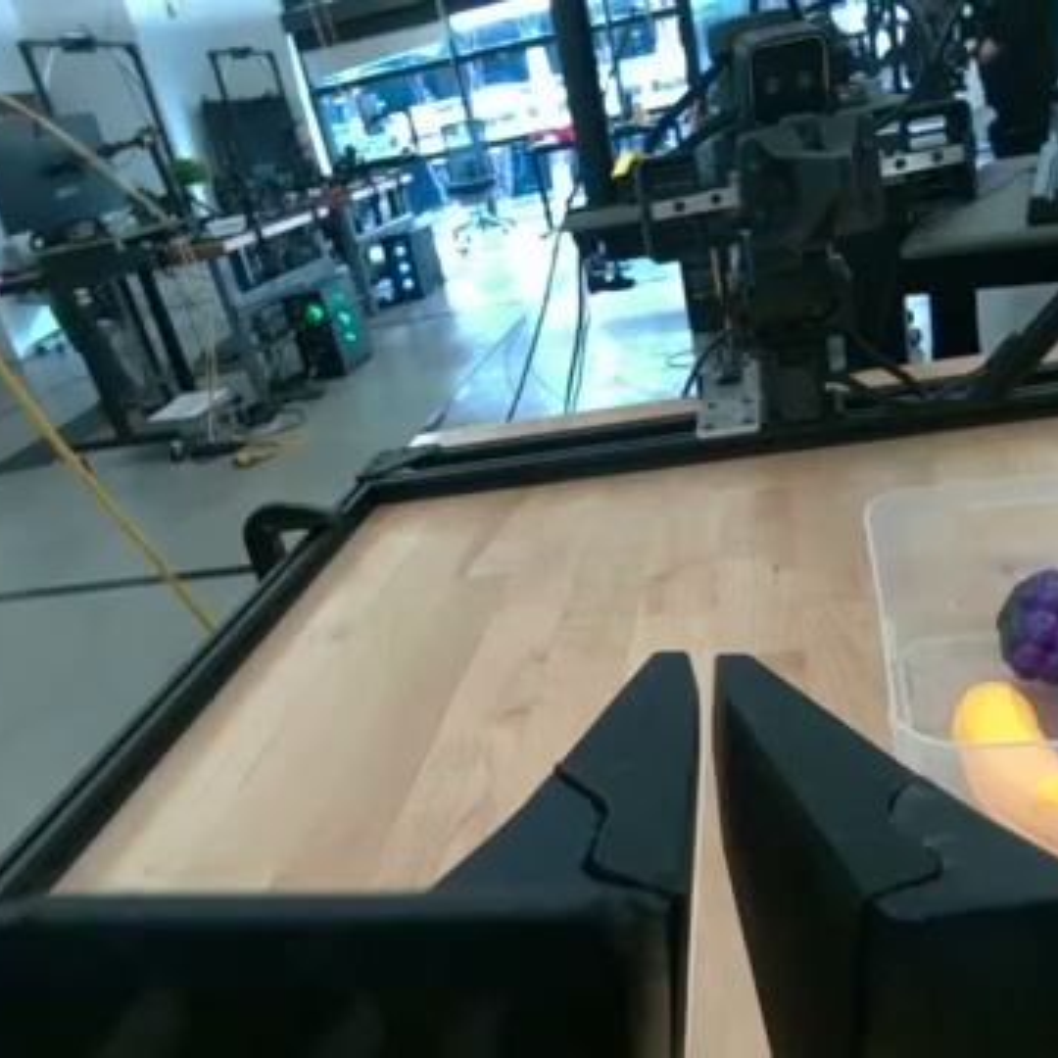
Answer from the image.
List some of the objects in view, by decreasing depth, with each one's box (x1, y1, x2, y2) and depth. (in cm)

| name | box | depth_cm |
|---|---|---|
| office chair | [444, 120, 511, 253] | 492.7 |
| black computer monitor | [200, 94, 309, 179] | 471.3 |

